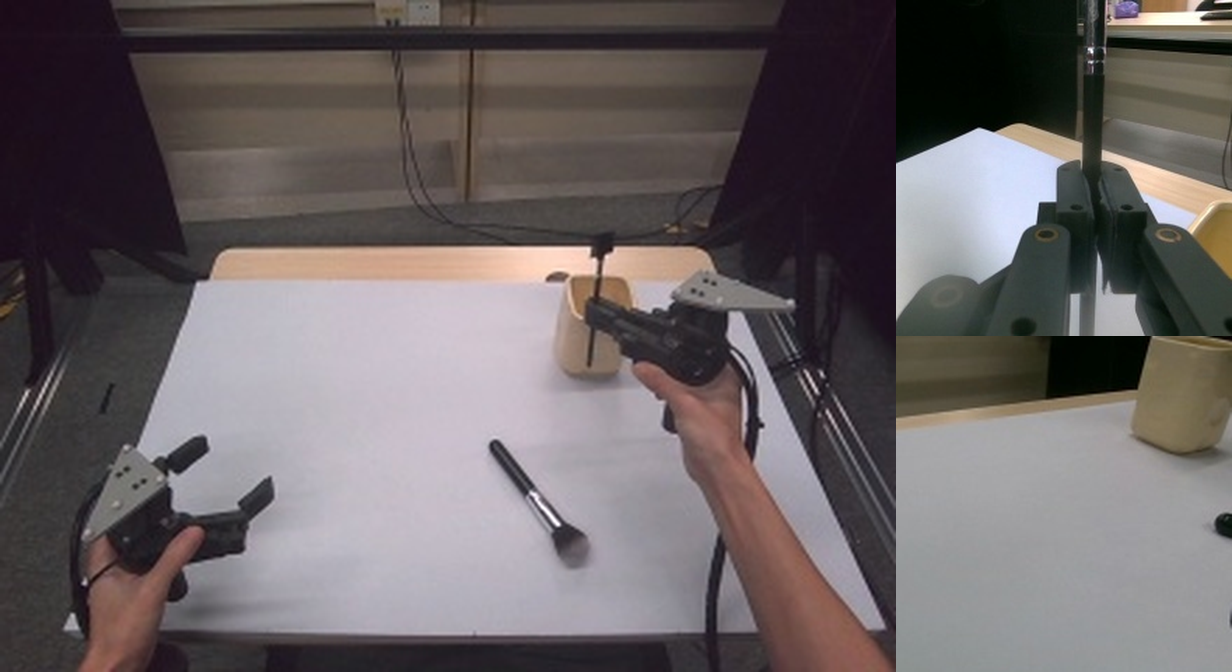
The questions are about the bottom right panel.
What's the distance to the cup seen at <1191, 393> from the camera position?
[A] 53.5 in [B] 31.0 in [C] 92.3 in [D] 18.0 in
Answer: D
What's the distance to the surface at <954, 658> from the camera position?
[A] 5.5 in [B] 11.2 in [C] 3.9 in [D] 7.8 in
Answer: D
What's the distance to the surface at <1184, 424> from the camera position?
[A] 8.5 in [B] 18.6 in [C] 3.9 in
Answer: B
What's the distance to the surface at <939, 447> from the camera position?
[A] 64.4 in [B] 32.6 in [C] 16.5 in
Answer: C
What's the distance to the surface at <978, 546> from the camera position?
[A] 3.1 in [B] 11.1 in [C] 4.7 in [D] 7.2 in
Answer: B
